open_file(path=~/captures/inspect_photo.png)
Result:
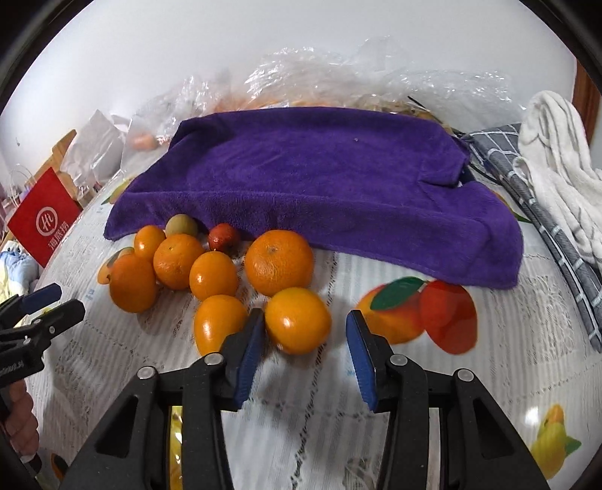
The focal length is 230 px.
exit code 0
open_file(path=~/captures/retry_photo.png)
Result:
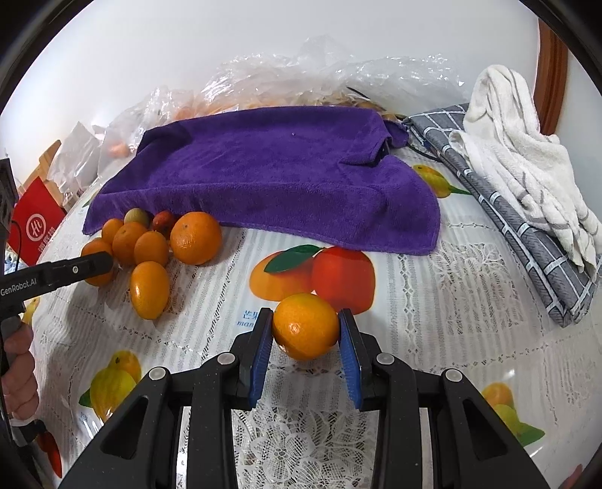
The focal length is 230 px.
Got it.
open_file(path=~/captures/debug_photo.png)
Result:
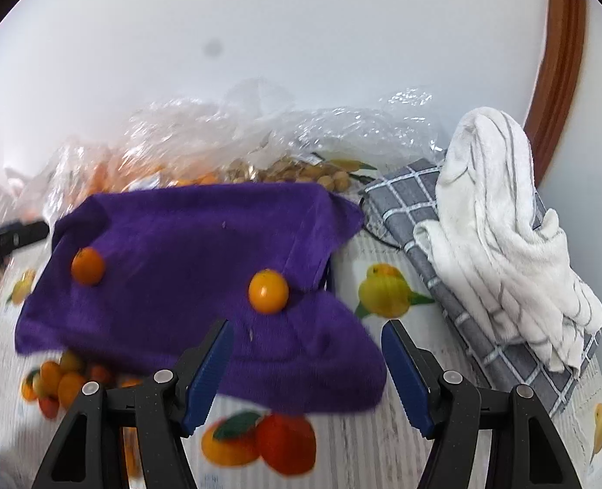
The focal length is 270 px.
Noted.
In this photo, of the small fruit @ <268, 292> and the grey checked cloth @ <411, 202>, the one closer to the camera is the small fruit.
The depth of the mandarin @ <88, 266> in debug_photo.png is 21.6 cm.
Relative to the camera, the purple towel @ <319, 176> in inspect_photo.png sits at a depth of 21.0 cm.
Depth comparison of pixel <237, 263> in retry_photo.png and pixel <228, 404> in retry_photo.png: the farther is pixel <237, 263> in retry_photo.png.
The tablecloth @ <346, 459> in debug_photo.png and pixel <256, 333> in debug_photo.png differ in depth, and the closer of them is the tablecloth @ <346, 459> in debug_photo.png.
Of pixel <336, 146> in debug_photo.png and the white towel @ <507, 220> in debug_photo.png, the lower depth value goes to the white towel @ <507, 220> in debug_photo.png.
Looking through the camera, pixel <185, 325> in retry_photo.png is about 13.4 cm away.
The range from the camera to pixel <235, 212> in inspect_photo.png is 15.4 cm.
